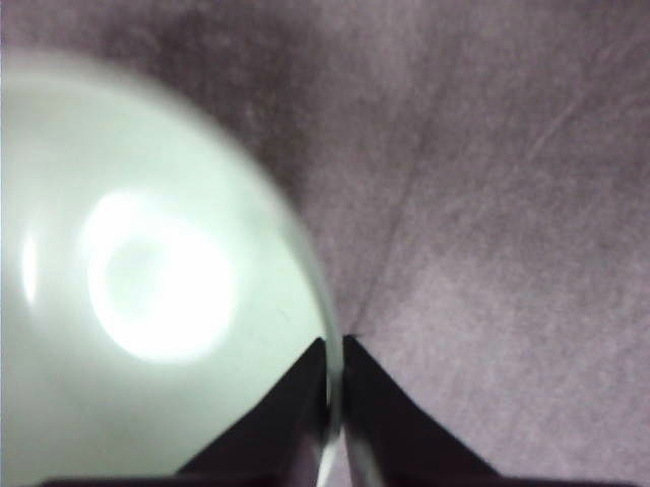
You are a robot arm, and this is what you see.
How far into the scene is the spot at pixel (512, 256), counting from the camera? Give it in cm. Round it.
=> 15cm or so.
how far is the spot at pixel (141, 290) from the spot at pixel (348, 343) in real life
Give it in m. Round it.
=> 0.08m or so.
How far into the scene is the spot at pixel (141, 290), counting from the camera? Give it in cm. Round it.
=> Roughly 16cm from the viewpoint.
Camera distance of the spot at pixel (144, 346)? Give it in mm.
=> Maybe 167mm.
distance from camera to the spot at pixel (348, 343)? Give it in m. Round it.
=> Somewhere near 0.12m.
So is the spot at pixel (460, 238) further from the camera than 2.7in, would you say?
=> Yes.
